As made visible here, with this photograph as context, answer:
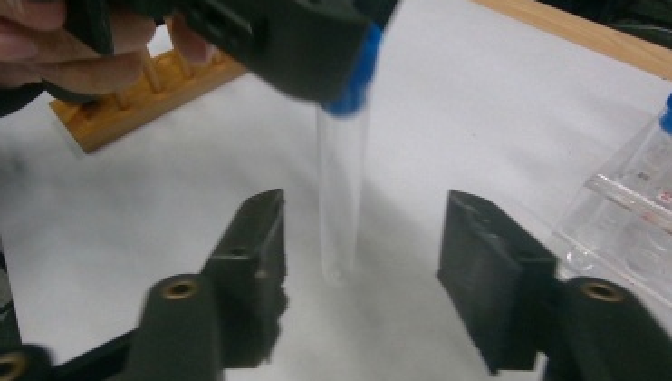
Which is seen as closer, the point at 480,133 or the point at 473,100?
the point at 480,133

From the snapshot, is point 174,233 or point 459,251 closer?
point 459,251

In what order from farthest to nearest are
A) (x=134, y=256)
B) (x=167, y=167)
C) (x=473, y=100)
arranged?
(x=473, y=100)
(x=167, y=167)
(x=134, y=256)

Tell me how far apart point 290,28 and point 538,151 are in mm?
266

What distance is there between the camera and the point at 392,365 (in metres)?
0.19

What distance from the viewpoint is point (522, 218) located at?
253 mm

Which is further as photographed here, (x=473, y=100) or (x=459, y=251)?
(x=473, y=100)

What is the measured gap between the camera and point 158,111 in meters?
0.33

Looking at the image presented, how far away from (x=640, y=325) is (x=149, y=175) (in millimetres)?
296

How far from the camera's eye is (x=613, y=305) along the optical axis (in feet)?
0.21

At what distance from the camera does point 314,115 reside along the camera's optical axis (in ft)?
1.09

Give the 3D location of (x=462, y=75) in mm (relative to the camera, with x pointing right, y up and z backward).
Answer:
(115, 105, -364)

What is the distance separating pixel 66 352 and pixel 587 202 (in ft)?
1.00

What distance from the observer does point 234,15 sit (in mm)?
83

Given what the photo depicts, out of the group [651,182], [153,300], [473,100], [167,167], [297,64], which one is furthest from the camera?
[473,100]

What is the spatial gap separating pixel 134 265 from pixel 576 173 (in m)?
0.30

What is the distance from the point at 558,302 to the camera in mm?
71

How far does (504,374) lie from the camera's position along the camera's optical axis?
19.0 cm

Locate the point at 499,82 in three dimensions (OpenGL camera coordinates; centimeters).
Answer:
(14.4, 9.5, -35.3)

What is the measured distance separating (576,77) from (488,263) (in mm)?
348

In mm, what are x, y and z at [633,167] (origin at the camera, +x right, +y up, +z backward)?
(137, 10, -184)

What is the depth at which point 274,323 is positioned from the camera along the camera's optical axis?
0.08m

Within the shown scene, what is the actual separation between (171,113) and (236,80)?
6.8cm
